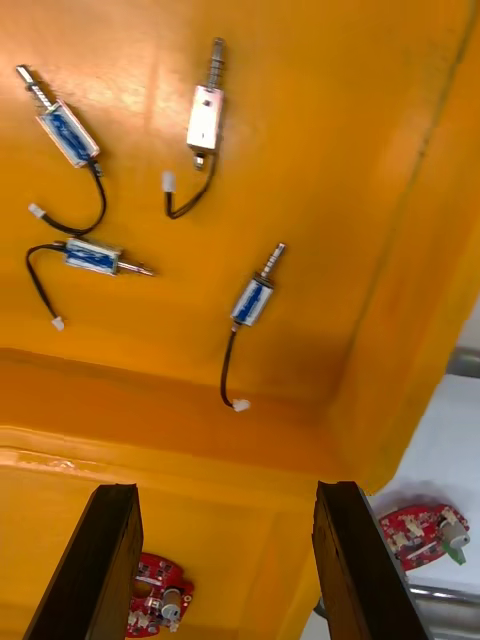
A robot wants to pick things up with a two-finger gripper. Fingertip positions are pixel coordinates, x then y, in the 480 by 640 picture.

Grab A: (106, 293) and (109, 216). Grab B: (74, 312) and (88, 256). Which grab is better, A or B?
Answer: A

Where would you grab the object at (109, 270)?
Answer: [[92, 282], [100, 222]]

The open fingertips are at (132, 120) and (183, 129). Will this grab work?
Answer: No

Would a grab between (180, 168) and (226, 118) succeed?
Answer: No

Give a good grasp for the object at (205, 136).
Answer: [[174, 99], [242, 117]]

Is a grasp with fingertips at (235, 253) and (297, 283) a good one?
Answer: Yes

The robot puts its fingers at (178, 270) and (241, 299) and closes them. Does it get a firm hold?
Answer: No

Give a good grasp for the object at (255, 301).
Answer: [[233, 268], [285, 294]]

